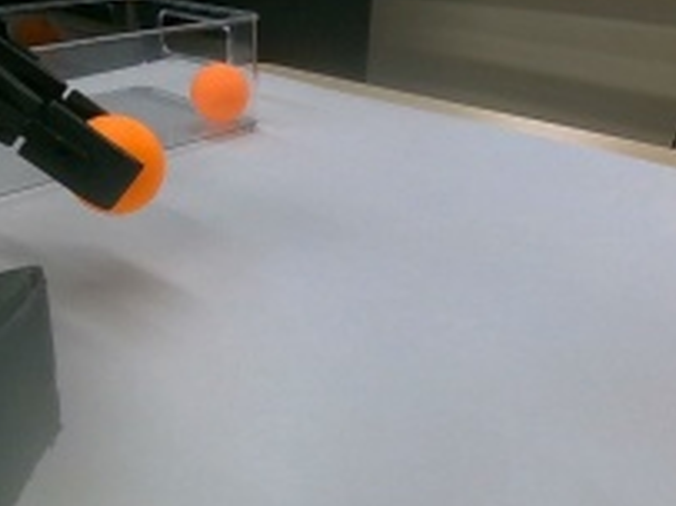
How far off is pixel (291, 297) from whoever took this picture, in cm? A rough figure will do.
Around 30 cm.
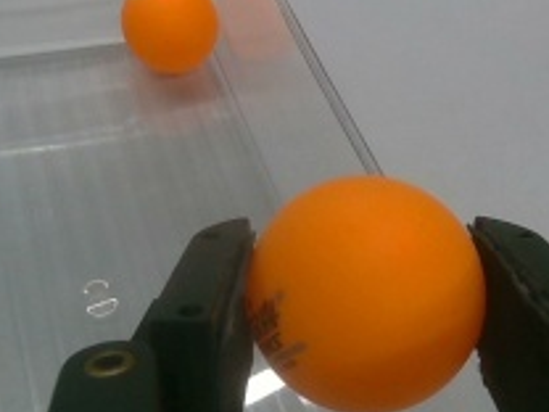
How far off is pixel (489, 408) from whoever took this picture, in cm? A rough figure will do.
Around 20 cm.
